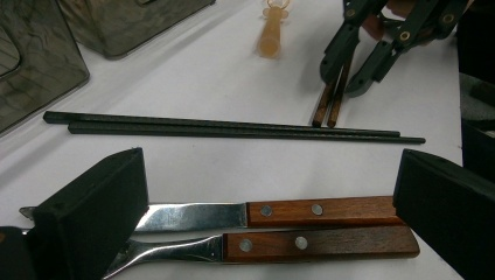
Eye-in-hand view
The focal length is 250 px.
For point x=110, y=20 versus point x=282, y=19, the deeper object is point x=282, y=19.
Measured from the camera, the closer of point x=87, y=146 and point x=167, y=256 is point x=167, y=256.
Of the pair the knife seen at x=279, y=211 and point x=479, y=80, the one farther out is point x=479, y=80.
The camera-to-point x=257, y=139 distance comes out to 6.7 in.
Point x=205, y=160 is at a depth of 6.1 in.
